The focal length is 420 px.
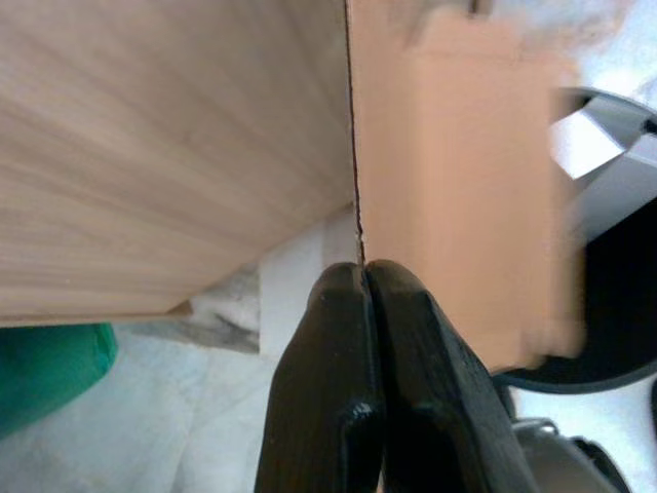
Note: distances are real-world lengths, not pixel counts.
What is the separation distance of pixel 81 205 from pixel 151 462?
69.5 centimetres

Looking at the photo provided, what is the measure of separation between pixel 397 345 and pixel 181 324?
862 mm

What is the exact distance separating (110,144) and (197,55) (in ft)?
0.296

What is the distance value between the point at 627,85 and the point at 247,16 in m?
0.647

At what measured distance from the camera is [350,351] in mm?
62

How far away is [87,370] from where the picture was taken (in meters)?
0.802

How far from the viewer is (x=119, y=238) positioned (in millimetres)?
416

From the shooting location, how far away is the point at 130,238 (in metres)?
0.427

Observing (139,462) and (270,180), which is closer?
(270,180)

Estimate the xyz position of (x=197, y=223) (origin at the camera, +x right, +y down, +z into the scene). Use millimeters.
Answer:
(-153, -24, 477)

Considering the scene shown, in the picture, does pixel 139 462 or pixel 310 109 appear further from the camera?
pixel 139 462

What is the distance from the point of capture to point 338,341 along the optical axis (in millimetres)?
63

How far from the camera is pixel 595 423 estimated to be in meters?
0.598

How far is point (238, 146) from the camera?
37.8 centimetres

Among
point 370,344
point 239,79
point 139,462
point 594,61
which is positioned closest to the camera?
point 370,344

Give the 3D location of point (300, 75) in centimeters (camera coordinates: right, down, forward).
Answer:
(-2.5, -13.3, 33.1)

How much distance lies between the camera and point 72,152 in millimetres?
279
